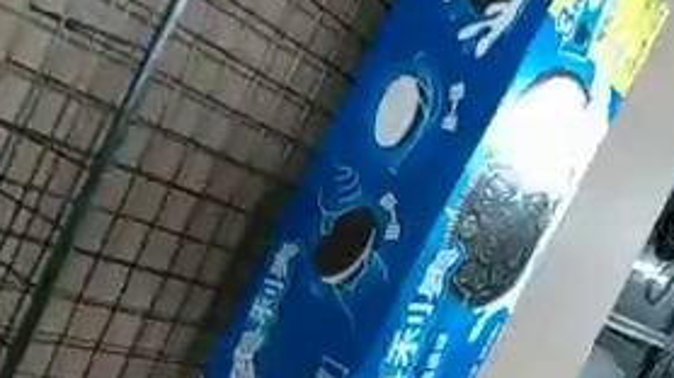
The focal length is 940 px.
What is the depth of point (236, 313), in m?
0.287
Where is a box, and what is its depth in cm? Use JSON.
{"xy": [507, 52], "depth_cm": 25.9}
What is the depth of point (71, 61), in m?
0.227
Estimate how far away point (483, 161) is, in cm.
26.3
